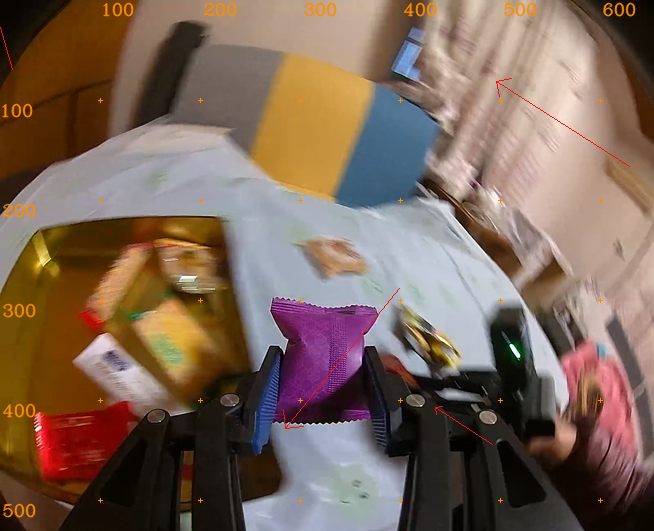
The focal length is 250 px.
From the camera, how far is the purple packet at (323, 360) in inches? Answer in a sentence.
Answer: Relative to the camera, the purple packet at (323, 360) sits at a depth of 4.2 inches.
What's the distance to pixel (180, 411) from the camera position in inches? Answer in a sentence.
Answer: Relative to the camera, pixel (180, 411) sits at a depth of 6.0 inches.
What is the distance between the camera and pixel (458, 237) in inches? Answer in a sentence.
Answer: Pixel (458, 237) appears at a camera distance of 31.9 inches.
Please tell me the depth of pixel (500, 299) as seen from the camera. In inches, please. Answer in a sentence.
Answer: From the look of it, pixel (500, 299) is 22.7 inches from the camera.
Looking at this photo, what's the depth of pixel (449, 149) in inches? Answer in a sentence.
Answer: The range from the camera to pixel (449, 149) is 40.8 inches.
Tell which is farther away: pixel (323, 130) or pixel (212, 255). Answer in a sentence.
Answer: Comparing pixel (323, 130) with pixel (212, 255), the object at greater depth is pixel (323, 130).
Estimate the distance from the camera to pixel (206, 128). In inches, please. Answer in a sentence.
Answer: The z-distance from the camera to pixel (206, 128) is 27.8 inches.
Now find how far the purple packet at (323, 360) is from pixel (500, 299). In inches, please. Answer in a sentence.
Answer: The 3D distance between pixel (500, 299) and the purple packet at (323, 360) comes to 27.1 inches.
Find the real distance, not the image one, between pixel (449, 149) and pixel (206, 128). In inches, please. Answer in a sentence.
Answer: distance from pixel (449, 149) to pixel (206, 128) is roughly 44.6 inches
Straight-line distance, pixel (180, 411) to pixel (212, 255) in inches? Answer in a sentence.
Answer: The estimated distance from pixel (212, 255) to pixel (180, 411) is 6.7 inches.
